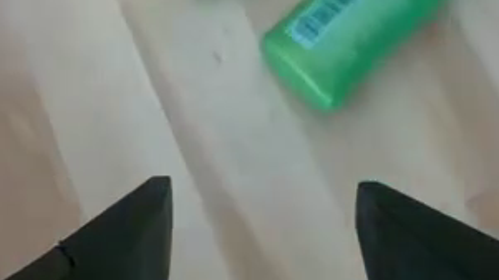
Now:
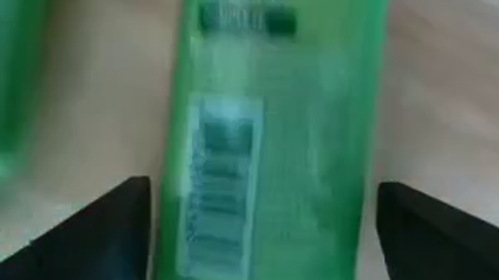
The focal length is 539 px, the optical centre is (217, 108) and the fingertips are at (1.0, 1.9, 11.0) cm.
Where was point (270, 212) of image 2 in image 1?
[339, 30]
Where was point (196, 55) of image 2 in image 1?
out of view
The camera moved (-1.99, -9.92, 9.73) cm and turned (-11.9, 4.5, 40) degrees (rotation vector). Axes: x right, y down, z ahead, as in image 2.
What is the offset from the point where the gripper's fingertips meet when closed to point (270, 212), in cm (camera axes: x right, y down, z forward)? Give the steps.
Match in image 1: (339, 30)
Lens distortion: small
Without the rotation = (339, 30) rotated by (11.9, -4.5, -40) degrees = (183, -130)
Shift in y = -130 − 212 = -342 px
Pixels from centre = -130 − 108 = -238 px
Depth = (focal length × move down − pixels from centre × move ahead) / shift = (539 × (-9.92) − (-238) × 9.73) / (-342) = (-5346.88 − (-2315.74)) / (-342) = -3031.14 / (-342) = 8.9 cm
Right of the camera = (x − centre x) × depth / focal length = (270 − 217) × 8.9 / 539 = 0.9 cm
Down from the camera = (y − centre y) × depth / focal length = (212 − 108) × 8.9 / 539 = 1.7 cm
Offset = (right, down, depth) − fingertips = (0.9, 1.7, 8.9) − (1.0, 1.9, 11.0) = (-0.1, -0.2, -2.1) cm
Would closing now pinch that exact spot? yes
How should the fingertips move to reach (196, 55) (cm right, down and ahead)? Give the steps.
Match in image 1: out of view, so can't triangulate
Estimated depth ≈ 9.2 cm
Right of the camera = (x − centre x) × depth / focal length = (196 − 217) × 9.2 / 539 = -0.4 cm
Down from the camera = (y − centre y) × depth / focal length = (55 − 108) × 9.2 / 539 = -0.9 cm
Offset = (right, down, depth) − fingertips = (-0.4, -0.9, 9.2) − (1.0, 1.9, 11.0) = (-1.4, -2.8, -1.8) cm
Would closing now pinch that exact spot? no
